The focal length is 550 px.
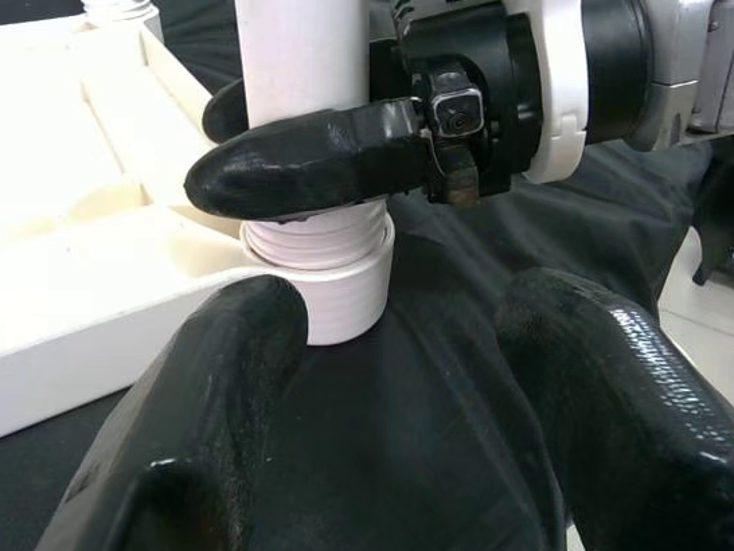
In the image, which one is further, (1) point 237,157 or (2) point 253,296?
(1) point 237,157

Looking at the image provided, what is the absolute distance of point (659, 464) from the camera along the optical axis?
0.192 feet

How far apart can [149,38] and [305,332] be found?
28.9 centimetres

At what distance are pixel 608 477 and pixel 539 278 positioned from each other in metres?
0.035

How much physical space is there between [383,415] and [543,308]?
3.80 inches

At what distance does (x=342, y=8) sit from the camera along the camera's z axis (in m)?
0.129

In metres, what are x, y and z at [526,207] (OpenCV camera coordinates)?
(0.072, -0.031, 0.253)

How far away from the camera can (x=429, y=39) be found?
129 mm

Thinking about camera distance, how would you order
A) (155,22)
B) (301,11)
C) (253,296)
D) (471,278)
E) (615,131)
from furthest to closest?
(155,22) > (471,278) > (615,131) > (301,11) > (253,296)

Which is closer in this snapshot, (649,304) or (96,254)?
(96,254)

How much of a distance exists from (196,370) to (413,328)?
0.136 m

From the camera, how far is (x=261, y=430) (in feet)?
0.255

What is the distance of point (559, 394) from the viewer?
78 millimetres

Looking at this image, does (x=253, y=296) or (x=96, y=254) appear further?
(x=96, y=254)

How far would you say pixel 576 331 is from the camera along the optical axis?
7.5 centimetres

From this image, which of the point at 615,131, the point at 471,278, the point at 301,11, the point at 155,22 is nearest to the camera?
the point at 301,11

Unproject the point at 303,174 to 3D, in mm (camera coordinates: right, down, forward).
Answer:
(-15, -24, 128)

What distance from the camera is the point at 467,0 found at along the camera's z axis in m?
0.133

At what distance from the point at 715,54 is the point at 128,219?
0.595 ft

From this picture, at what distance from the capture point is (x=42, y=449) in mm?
149

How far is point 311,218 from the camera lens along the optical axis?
0.493 ft

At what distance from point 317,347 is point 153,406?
0.421 feet

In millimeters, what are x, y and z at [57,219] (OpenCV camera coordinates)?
(-110, -20, 194)
